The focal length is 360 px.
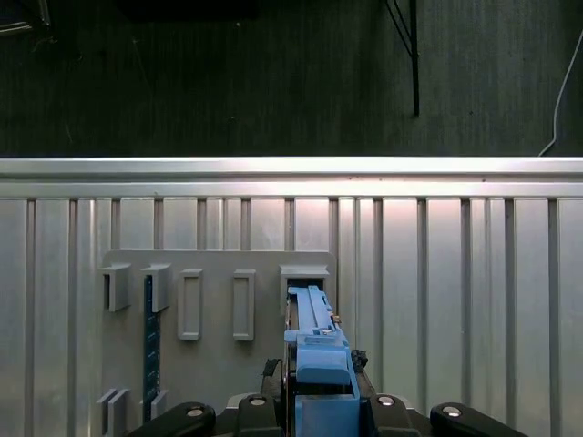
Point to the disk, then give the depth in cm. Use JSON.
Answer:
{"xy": [320, 350], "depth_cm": 12.7}

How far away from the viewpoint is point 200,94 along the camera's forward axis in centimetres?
114.3

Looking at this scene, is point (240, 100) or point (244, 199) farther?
point (240, 100)

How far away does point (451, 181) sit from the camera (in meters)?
0.325

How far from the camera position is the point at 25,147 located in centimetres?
114.6

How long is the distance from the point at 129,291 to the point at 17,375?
13.2 cm

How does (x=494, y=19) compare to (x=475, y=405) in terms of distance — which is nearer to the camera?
(x=475, y=405)

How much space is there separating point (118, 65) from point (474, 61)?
3.767 ft

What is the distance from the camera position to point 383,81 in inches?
45.18

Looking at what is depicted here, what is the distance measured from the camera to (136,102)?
3.752 feet

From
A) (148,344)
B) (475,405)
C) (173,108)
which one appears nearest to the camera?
(148,344)

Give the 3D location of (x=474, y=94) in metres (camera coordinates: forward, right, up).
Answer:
(1.152, 0.589, 0.415)

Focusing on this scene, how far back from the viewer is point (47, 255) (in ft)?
1.062

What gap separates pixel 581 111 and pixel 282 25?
1.002 m

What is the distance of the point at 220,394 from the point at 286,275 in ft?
0.415

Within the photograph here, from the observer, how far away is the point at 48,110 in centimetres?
114.8

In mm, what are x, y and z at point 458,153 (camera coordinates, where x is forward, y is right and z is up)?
(1141, 532, 221)

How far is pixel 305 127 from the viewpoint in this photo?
3.737 ft
